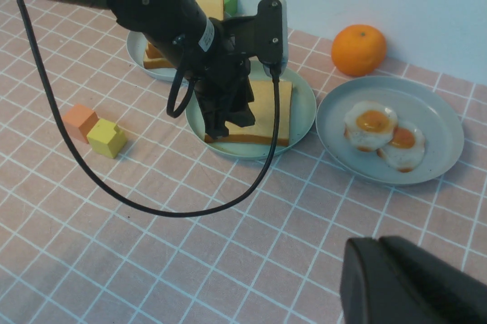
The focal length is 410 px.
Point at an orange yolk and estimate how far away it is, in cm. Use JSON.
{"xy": [372, 122], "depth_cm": 55.5}
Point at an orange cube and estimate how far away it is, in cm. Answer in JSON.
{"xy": [80, 118], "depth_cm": 56.9}
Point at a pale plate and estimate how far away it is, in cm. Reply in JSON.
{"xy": [418, 106], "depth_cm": 58.0}
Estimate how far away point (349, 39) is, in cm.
59.7
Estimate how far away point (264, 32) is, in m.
0.42
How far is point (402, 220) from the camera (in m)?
0.49
